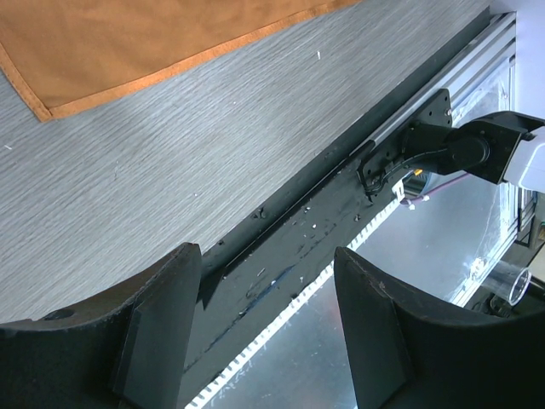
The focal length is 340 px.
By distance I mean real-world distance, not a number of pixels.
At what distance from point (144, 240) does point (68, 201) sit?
7.1cm

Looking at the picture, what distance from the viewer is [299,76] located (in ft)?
1.128

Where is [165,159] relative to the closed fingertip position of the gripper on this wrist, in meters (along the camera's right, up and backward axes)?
(-0.090, 0.059, -0.141)

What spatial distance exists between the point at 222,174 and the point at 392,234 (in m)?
0.325

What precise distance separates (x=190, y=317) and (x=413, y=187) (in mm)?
478

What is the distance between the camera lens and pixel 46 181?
0.244 metres

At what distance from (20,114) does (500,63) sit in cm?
68.5

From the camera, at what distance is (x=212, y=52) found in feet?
0.935

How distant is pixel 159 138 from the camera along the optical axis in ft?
0.925

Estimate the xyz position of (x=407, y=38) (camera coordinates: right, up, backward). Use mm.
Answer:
(170, 213, -420)

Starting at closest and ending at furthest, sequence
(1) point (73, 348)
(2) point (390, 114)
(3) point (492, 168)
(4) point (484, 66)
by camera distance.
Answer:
(1) point (73, 348) < (3) point (492, 168) < (2) point (390, 114) < (4) point (484, 66)

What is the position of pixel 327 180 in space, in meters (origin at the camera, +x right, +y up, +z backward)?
(0.068, 0.033, -0.423)

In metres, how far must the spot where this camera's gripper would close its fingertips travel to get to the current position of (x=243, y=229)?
0.234

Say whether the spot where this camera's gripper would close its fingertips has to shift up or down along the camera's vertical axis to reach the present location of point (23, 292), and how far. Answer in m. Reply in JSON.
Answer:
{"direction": "down", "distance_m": 0.049}

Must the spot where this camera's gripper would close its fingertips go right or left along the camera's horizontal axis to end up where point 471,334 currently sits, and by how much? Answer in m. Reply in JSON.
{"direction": "right", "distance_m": 0.032}

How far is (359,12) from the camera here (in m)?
0.364

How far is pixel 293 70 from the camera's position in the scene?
338 mm

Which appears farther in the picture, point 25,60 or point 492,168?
point 492,168

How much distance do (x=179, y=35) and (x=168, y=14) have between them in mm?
16

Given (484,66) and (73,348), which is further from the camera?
(484,66)

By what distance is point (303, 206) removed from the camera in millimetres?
405

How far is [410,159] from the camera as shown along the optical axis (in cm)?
44.8

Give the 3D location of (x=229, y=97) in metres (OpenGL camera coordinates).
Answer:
(-0.040, 0.100, -0.307)

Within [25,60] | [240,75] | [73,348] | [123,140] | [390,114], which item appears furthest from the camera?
[390,114]

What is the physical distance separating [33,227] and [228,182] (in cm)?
16.5

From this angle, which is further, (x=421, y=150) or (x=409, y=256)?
(x=409, y=256)

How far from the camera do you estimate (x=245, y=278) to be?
1.263ft
